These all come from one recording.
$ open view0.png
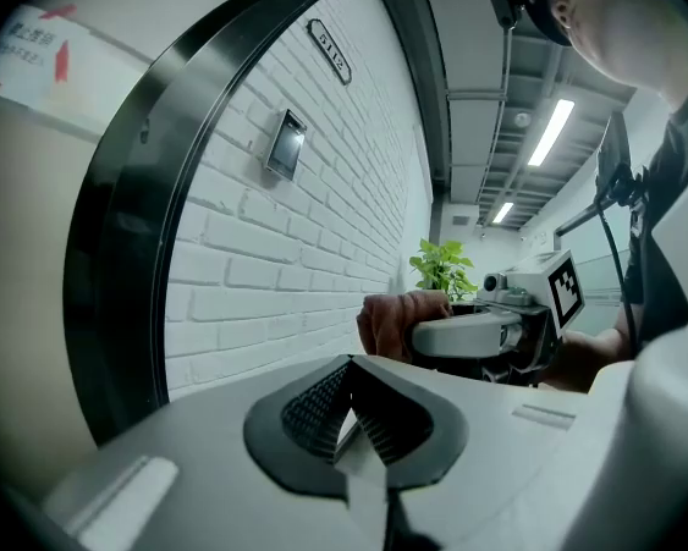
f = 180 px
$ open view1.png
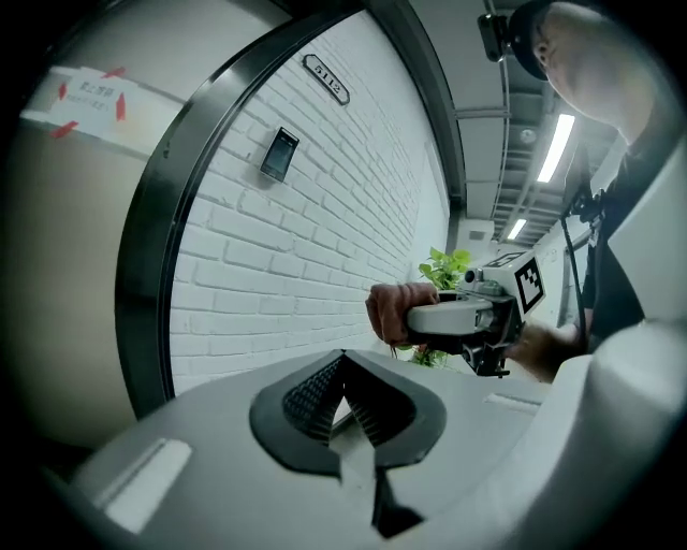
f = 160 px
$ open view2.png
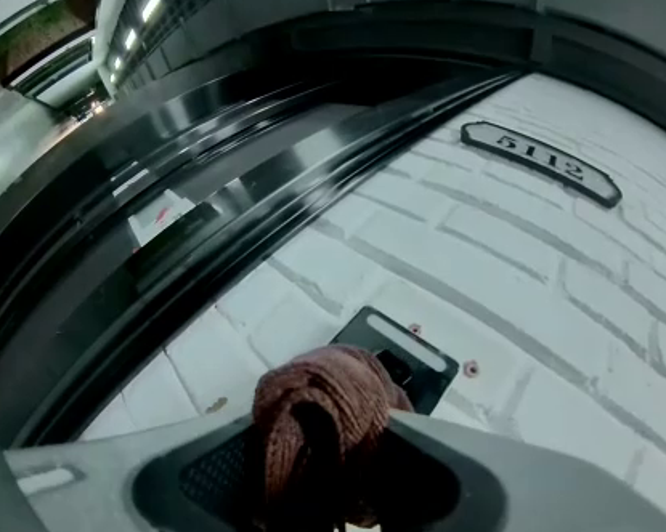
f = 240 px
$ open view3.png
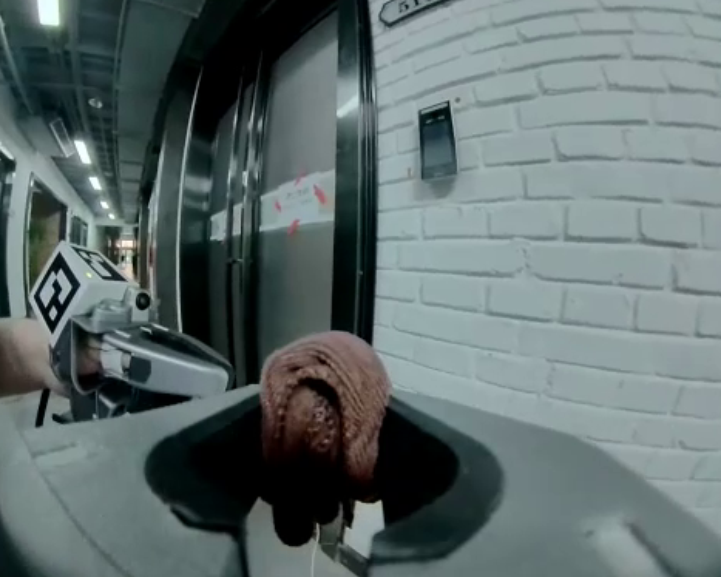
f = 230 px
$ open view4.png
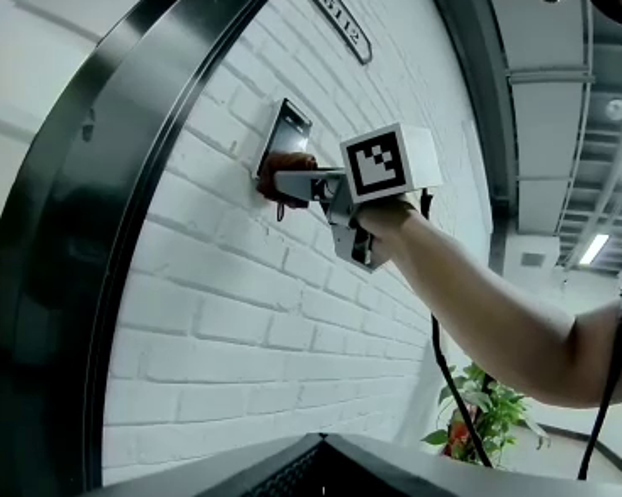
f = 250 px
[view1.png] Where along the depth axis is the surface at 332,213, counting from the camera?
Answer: 58.4 cm.
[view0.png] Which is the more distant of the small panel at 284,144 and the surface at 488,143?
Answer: The surface at 488,143.
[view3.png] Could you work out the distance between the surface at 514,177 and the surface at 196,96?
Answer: 276.1 cm.
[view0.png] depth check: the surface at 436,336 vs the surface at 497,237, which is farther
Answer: The surface at 497,237.
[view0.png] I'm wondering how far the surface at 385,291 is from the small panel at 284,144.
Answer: 105.2 cm.
